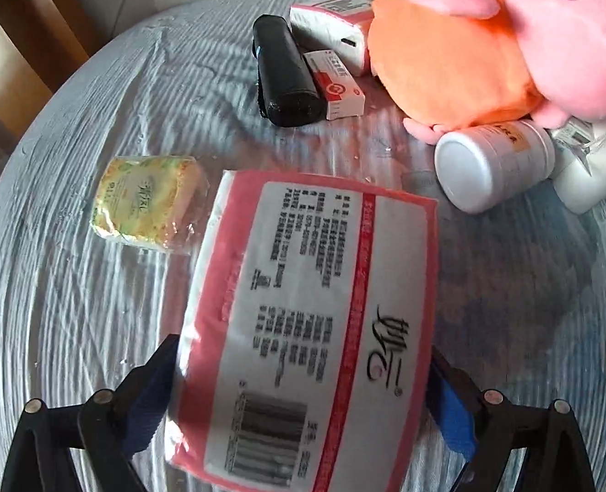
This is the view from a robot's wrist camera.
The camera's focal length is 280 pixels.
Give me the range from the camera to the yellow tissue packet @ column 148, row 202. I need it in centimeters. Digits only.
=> 14.6
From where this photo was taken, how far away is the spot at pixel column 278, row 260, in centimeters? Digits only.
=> 8.5
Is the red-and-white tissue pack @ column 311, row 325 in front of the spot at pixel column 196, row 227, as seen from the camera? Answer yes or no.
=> yes
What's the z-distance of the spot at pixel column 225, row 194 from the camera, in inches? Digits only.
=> 3.8
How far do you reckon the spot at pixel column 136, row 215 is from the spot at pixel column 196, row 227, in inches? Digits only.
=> 1.5
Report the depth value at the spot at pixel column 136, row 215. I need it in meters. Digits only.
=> 0.144
